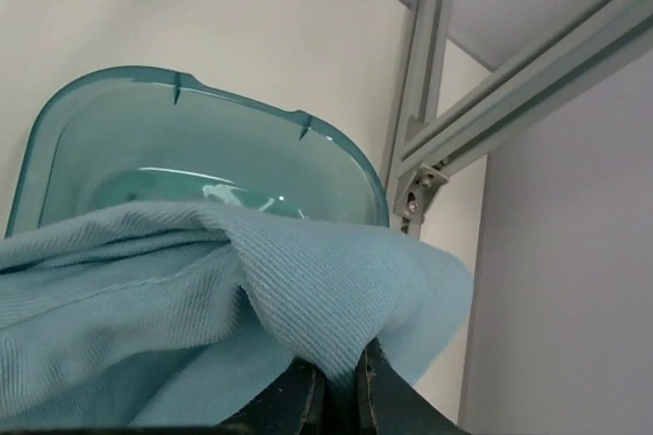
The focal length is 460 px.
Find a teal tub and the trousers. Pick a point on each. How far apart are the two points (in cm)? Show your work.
Teal tub: pixel (99, 90), depth ≈ 28.7 cm
Trousers: pixel (158, 282), depth ≈ 14.4 cm
Offset across the image ≈ 15.6 cm
Depth offset = 28.7 - 14.4 = 14.3 cm
Straight-line distance = √(offset across the image² + depth offset²) = √(15.6² + 14.3²) = 21.2 cm
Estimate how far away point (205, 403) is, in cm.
14.8
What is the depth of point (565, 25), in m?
0.302
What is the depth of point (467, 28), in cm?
64.1
